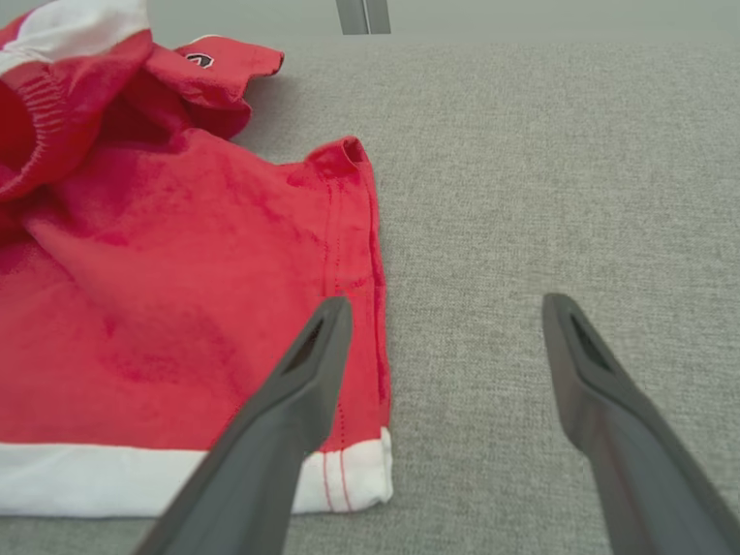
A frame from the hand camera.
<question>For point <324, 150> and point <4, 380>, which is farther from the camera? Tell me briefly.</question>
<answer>Farther: point <324, 150></answer>
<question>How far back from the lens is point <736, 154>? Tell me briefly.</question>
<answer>198 millimeters.</answer>
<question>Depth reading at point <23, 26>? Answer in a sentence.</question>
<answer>It's roughly 204 millimeters from the lens.</answer>
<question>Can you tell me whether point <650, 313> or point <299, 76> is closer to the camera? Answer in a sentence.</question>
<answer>That's point <650, 313>.</answer>
